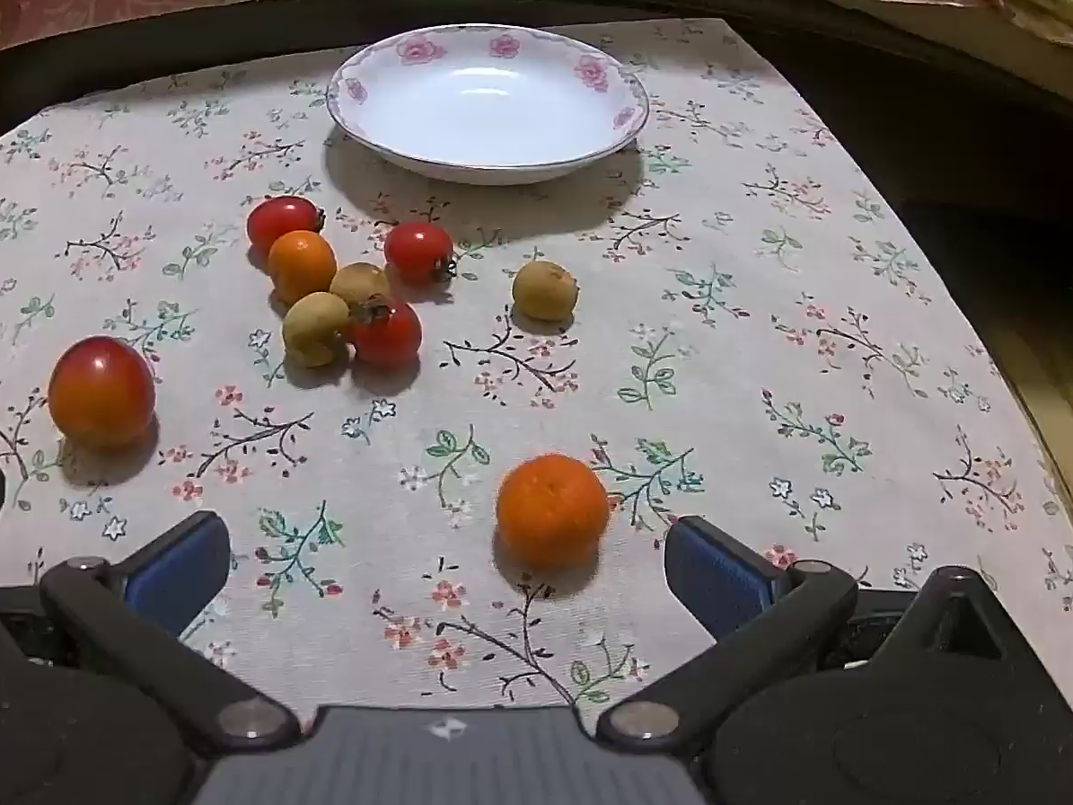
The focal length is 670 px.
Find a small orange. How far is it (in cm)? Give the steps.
Position in the image: (553, 509)
Edge pixels: (530, 564), (572, 458)
Apparent span = sqrt((572 - 530)**2 + (564 - 458)**2) = 114 px
Physical span ~ 3.6 cm
Depth = focal length * physical span / apparent span = 670 * 3.6 / 114 = 21.2 cm
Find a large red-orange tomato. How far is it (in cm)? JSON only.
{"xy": [99, 392], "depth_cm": 21.7}
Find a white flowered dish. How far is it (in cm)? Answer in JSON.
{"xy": [463, 103], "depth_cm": 39.3}
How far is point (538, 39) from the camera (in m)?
0.406
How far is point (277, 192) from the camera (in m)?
0.344
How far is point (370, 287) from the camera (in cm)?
26.9
